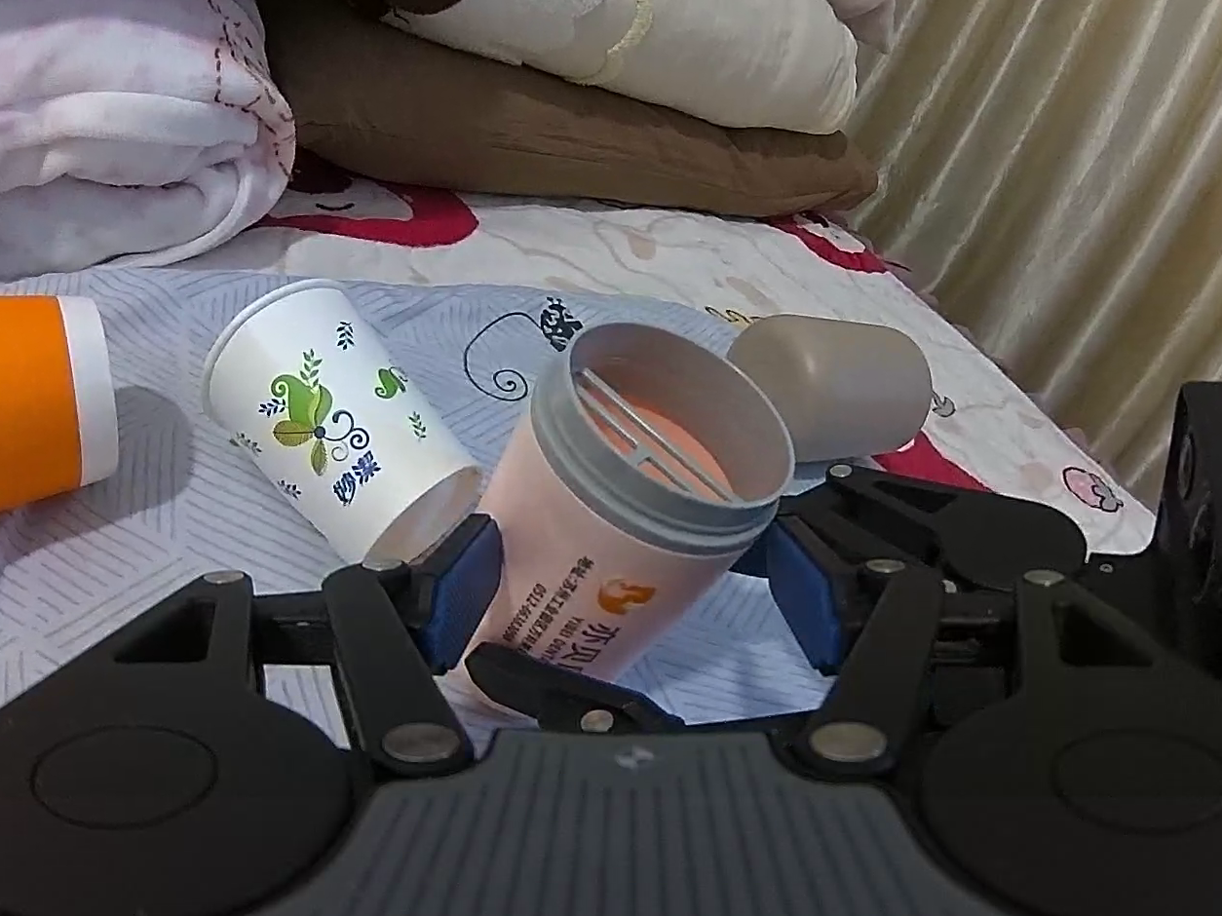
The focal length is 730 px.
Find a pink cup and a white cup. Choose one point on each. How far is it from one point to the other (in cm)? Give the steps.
Pink cup: pixel (607, 518), depth ≈ 13.4 cm
White cup: pixel (304, 382), depth ≈ 19.7 cm
Gap in the image plane ≈ 9.4 cm
Depth gap = 19.7 - 13.4 = 6.3 cm
Straight-line distance = √(gap in the image plane² + depth gap²) = √(9.4² + 6.3²) = 11.3 cm
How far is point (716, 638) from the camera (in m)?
0.256
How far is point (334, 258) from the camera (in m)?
0.381
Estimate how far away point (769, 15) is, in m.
0.573
